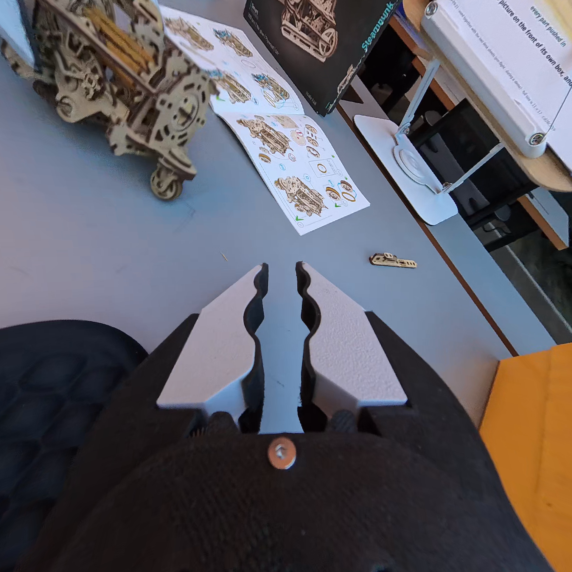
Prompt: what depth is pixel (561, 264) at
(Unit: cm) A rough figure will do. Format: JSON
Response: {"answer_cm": 395}

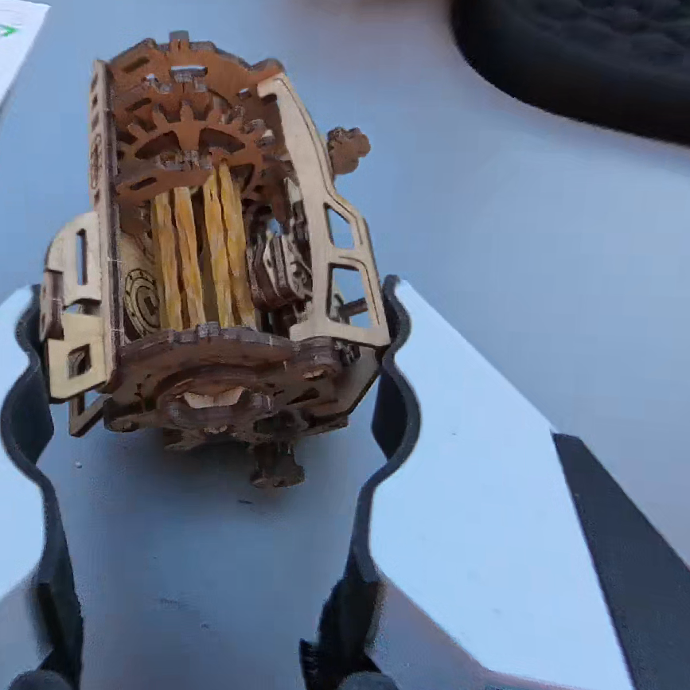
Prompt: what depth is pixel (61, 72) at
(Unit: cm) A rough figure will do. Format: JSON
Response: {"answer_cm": 22}

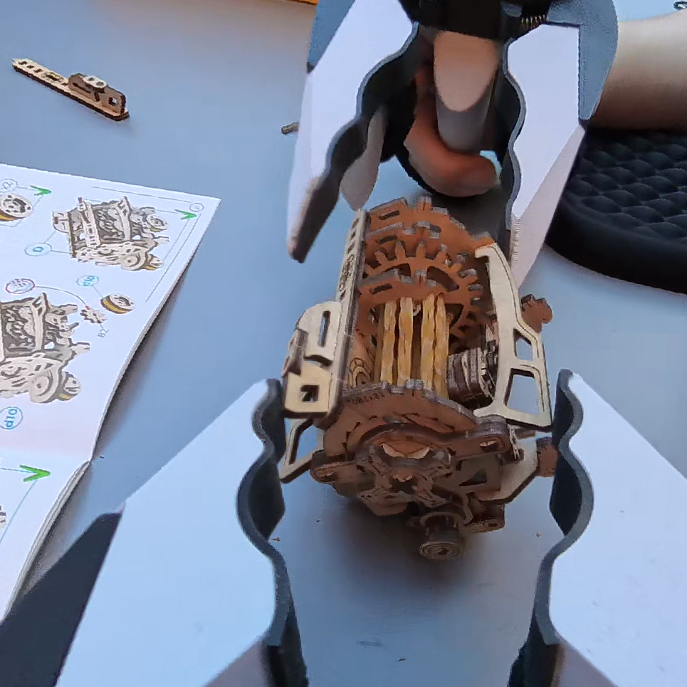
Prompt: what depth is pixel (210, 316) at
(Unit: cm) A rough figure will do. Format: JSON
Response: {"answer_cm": 25}

